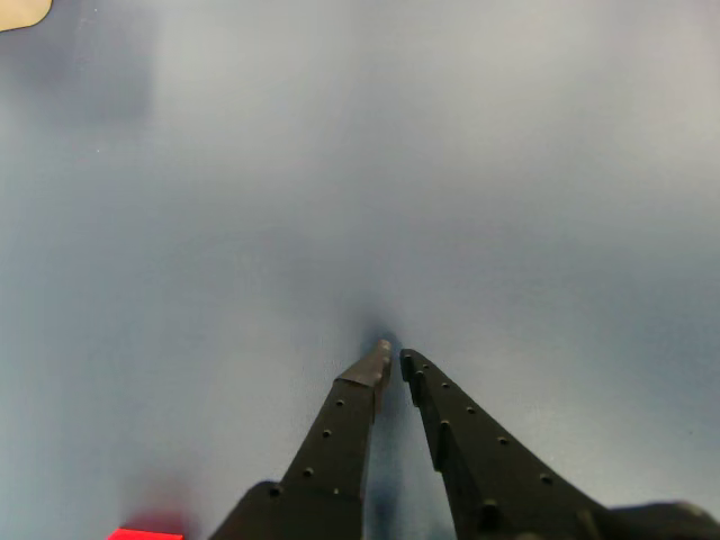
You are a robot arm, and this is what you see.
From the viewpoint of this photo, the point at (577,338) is 0.131 m away.
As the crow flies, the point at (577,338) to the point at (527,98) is 0.120 m.
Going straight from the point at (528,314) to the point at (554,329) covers 0.014 m.
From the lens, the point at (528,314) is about 0.132 m away.
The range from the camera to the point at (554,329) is 0.131 m.
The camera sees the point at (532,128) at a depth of 0.137 m.
